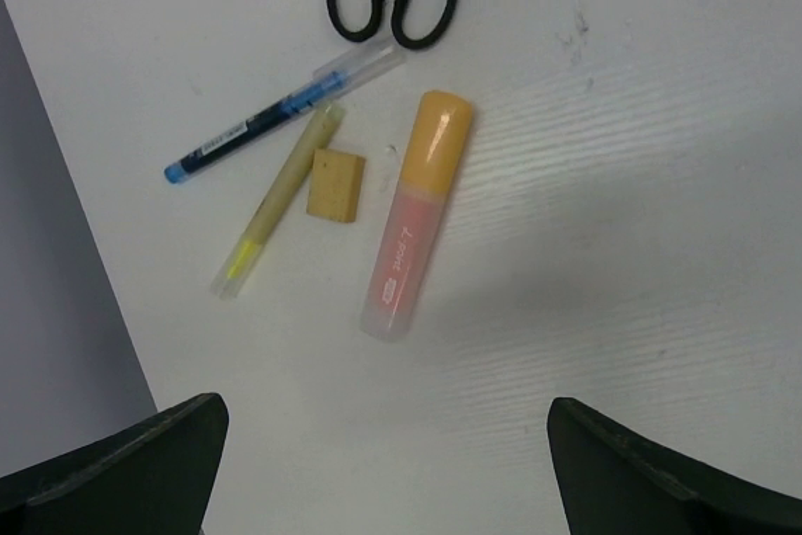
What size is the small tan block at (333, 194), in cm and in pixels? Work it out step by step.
True size ≈ 3.2 cm
Opposite edges: (329, 218), (341, 152)
Apparent size = √((341 − 329)² + (218 − 152)²) = 67 px
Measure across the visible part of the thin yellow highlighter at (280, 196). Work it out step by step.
True size ≈ 12.0 cm
Opposite edges: (221, 295), (336, 104)
Apparent size = √((336 − 221)² + (295 − 104)²) = 223 px
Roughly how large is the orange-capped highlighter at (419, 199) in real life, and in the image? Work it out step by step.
True size ≈ 11.9 cm
Opposite edges: (378, 338), (451, 94)
Apparent size = √((451 − 378)² + (338 − 94)²) = 255 px
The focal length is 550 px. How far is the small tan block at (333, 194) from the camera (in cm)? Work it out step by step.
Distance from the camera = focal length × true size / apparent size = 550 × 3.2 / 67 = 26.3 cm
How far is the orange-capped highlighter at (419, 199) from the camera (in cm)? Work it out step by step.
Distance from the camera = focal length × true size / apparent size = 550 × 11.9 / 255 = 25.7 cm
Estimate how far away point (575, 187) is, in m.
0.244
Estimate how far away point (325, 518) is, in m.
0.331
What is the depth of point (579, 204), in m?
0.245
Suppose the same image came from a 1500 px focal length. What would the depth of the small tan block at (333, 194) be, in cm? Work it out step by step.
Distance from the camera = focal length × true size / apparent size = 1500 × 3.2 / 67 = 71.6 cm
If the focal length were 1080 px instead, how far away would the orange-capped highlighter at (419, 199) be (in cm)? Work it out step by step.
Distance from the camera = focal length × true size / apparent size = 1080 × 11.9 / 255 = 50.4 cm
